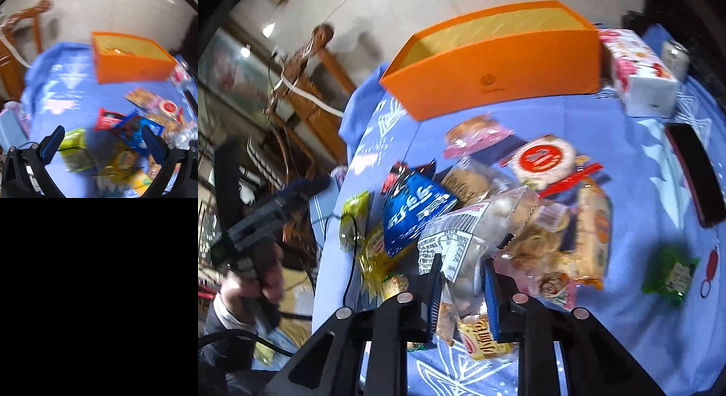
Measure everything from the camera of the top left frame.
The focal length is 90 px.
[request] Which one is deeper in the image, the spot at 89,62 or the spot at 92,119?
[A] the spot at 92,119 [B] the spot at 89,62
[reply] B
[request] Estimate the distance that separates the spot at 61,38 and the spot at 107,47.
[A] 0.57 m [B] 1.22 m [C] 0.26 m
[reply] C
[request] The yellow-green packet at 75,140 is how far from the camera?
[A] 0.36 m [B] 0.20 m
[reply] B
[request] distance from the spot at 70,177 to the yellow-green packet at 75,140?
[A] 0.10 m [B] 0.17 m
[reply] A
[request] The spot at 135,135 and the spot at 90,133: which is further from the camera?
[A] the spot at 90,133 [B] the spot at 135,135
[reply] A
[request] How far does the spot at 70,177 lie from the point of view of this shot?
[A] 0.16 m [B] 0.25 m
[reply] A
